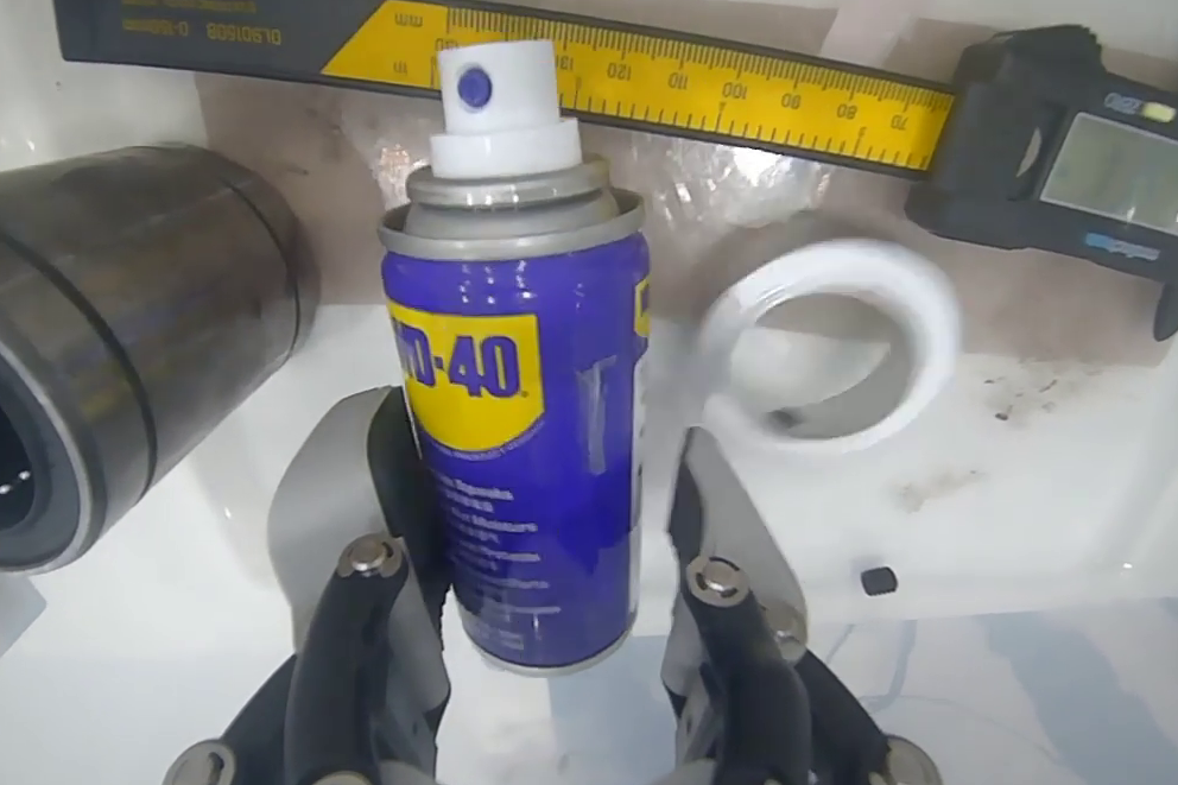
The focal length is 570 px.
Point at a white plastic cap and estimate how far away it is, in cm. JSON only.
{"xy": [506, 126], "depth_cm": 7.5}
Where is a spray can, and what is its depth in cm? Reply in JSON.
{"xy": [517, 261], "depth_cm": 7.6}
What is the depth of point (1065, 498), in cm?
14.6
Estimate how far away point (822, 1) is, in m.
0.10
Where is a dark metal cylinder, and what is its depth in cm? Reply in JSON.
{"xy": [16, 348], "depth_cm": 5.9}
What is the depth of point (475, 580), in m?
0.11
